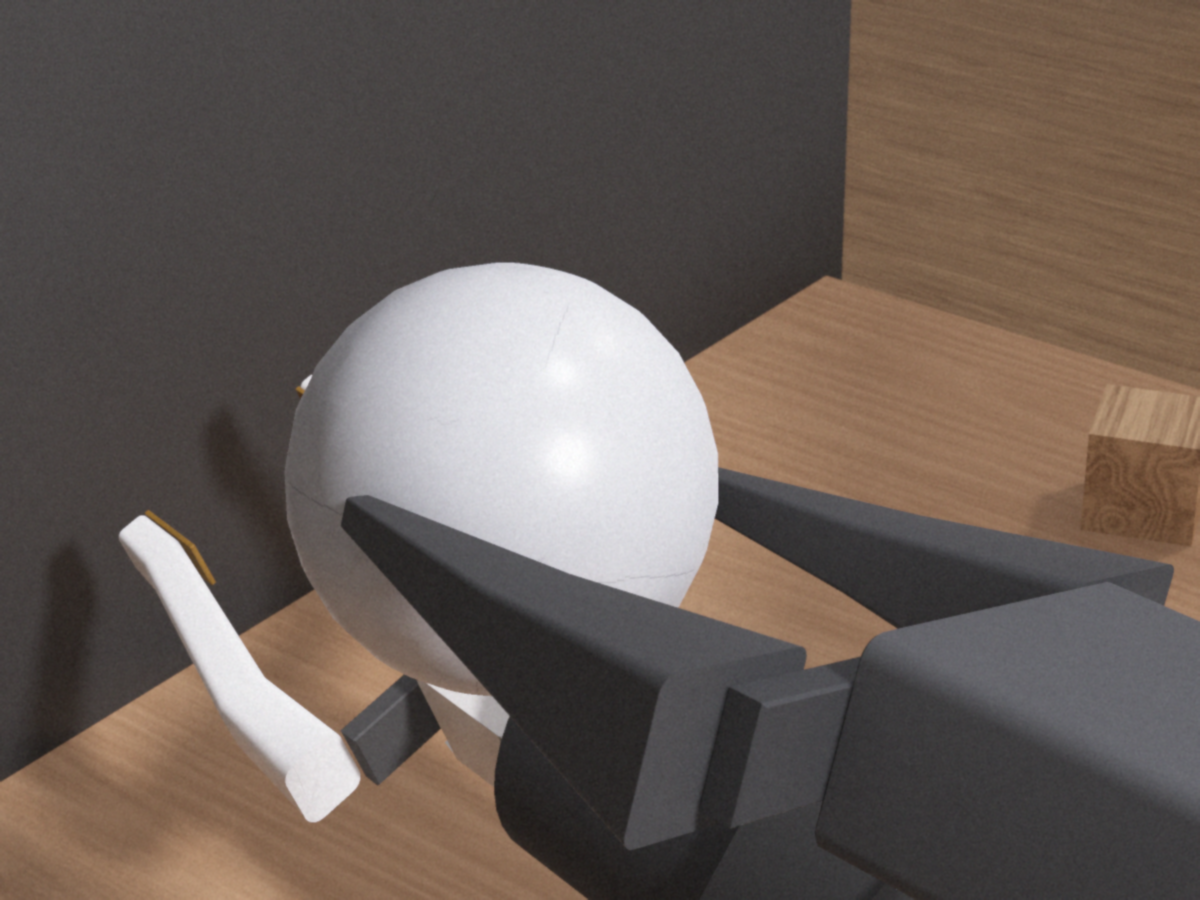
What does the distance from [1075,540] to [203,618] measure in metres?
0.333

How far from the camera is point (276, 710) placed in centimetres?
64.3

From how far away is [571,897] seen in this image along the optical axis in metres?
0.713

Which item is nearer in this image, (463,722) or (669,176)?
(463,722)

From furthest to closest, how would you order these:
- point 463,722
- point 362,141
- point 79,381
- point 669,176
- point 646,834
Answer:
point 669,176, point 362,141, point 79,381, point 463,722, point 646,834

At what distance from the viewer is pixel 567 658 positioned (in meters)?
0.315

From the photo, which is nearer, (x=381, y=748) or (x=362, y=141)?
(x=381, y=748)

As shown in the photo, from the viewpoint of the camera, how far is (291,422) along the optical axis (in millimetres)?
821

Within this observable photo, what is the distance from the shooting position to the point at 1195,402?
0.882 meters

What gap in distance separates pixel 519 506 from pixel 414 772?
1.351ft

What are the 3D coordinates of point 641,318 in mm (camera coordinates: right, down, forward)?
(6, -20, 391)

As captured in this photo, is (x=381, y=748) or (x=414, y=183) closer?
(x=381, y=748)

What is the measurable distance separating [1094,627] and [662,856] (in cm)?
23.8

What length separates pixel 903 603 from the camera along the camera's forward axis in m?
0.391

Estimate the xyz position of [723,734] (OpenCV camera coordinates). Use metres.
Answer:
(0.015, 0.034, 0.310)

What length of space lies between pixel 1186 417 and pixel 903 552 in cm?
50.6

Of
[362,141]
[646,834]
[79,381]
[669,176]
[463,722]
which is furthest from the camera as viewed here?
[669,176]

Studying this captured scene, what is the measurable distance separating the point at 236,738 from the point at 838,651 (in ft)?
0.773

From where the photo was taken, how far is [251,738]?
640 millimetres

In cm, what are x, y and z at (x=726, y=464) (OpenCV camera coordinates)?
(4.5, 0.5, 92.5)

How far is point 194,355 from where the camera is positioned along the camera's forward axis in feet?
2.546

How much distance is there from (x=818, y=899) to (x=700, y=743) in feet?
0.747

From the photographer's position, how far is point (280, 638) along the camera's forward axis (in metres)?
0.830
